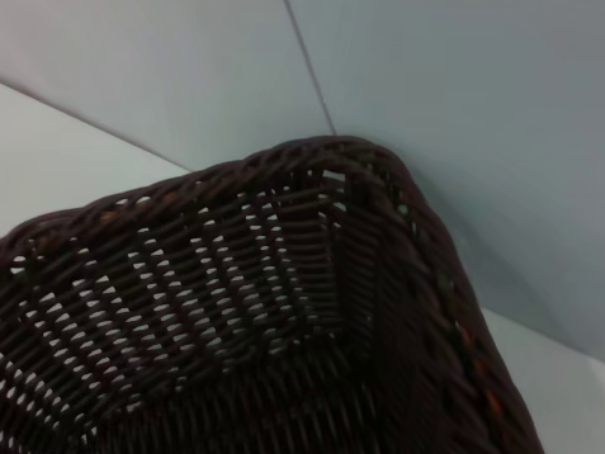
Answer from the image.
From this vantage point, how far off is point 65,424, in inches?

14.6 inches.

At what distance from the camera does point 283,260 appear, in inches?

13.5 inches.

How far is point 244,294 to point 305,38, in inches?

5.0 inches.

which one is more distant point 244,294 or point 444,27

Point 244,294.

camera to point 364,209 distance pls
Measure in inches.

11.5 inches.

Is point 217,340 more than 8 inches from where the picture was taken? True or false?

True.

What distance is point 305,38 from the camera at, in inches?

11.0 inches.

